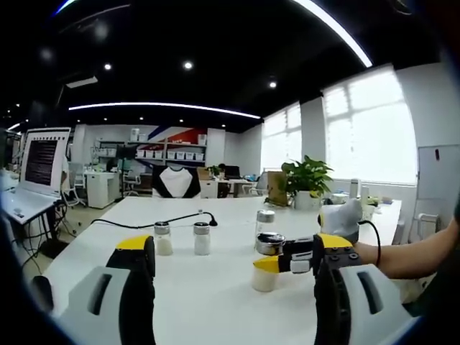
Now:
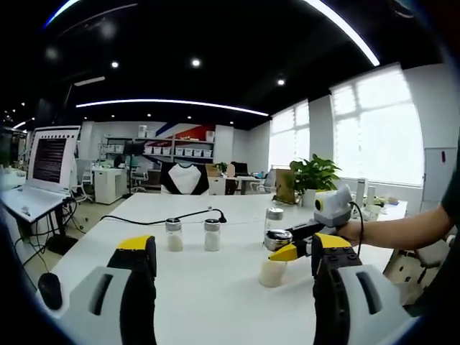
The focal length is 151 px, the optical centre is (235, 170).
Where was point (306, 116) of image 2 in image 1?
[298, 118]
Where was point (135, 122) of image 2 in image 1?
[127, 125]
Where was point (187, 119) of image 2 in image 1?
[179, 122]
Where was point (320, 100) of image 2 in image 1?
[312, 103]
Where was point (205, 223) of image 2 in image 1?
[195, 226]
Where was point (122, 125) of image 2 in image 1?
[114, 128]
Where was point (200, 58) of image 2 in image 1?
[193, 61]
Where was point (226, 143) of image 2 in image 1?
[218, 146]
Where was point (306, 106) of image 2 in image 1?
[298, 108]
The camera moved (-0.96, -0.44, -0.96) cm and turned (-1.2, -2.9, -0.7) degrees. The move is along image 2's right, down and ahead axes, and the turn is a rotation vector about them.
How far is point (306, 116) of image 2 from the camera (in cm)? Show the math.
Match in image 1: (298, 118)
Lens distortion: too large to triangulate
Estimated depth ~ 300.5 cm
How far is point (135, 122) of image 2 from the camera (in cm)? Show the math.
Match in image 1: (127, 125)
Lens distortion: too large to triangulate
Estimated depth ~ 448.2 cm
